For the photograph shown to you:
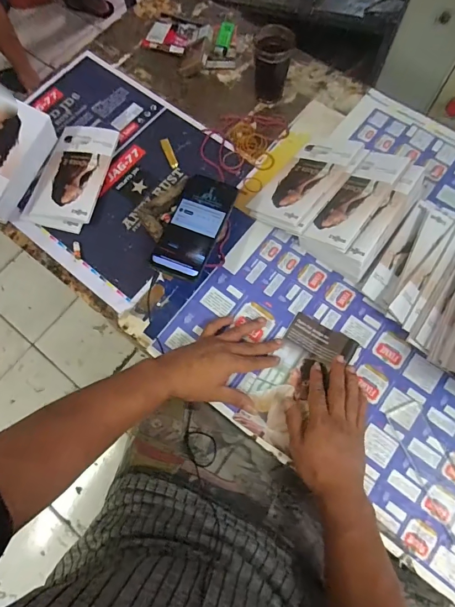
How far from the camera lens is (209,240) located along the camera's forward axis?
0.524 meters

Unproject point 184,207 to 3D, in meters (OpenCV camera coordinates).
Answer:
(-0.063, -0.139, 0.541)

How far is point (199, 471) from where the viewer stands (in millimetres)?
464

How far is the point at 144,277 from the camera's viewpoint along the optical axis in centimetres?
56.1

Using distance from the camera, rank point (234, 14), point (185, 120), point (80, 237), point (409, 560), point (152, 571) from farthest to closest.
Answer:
1. point (234, 14)
2. point (185, 120)
3. point (80, 237)
4. point (409, 560)
5. point (152, 571)

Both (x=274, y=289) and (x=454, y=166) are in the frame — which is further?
(x=454, y=166)

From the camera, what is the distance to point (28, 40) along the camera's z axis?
177.1 centimetres

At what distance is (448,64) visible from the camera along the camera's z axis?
24.05 inches

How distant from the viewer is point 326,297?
54.9 centimetres

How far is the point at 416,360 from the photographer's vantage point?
1.695ft

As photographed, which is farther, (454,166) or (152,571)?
(454,166)

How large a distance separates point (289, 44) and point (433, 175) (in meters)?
0.312

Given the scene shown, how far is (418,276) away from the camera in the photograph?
52.3 cm

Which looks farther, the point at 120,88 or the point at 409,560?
the point at 120,88

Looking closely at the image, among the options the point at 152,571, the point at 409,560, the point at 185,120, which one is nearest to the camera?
the point at 152,571

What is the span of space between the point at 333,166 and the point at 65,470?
531mm

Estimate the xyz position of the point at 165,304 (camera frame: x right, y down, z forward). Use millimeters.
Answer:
(-92, 1, 553)

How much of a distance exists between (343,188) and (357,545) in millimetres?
452

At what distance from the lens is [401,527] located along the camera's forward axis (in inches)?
17.91

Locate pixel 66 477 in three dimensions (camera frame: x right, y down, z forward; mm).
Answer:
(-156, 169, 362)

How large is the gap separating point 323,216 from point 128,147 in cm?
35.3

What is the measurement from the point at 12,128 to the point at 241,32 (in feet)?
1.533
